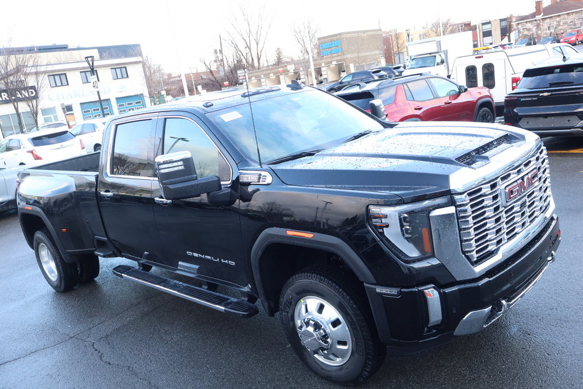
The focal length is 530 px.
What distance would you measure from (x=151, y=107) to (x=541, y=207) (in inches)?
136

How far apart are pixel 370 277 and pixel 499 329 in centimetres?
157

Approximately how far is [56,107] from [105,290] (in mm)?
49127

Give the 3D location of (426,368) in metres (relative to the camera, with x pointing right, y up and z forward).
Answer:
(0.93, -1.21, 3.66)

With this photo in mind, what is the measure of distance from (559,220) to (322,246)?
4083mm

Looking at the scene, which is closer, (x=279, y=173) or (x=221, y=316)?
(x=279, y=173)

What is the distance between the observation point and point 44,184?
5945mm

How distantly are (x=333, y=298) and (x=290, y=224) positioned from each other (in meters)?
0.54

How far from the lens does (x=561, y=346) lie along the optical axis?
365cm

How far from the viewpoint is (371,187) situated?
3.11 meters

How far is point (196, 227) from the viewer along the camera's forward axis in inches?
165

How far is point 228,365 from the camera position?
4.11 meters

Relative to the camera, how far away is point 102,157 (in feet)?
17.3

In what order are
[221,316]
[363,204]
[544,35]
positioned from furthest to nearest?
[544,35]
[221,316]
[363,204]

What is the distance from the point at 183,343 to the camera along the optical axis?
4.60 meters

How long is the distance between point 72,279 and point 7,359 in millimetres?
1495

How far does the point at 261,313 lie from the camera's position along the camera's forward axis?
16.3 ft

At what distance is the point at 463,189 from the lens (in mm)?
2906

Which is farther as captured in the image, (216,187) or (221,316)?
(221,316)

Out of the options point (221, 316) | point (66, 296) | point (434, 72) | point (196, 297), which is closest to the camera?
point (196, 297)

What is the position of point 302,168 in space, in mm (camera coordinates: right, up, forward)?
(70, 171, 3533)

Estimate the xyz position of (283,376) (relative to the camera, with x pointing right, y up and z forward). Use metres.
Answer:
(-0.06, -1.31, 3.81)

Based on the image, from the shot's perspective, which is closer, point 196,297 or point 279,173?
point 279,173
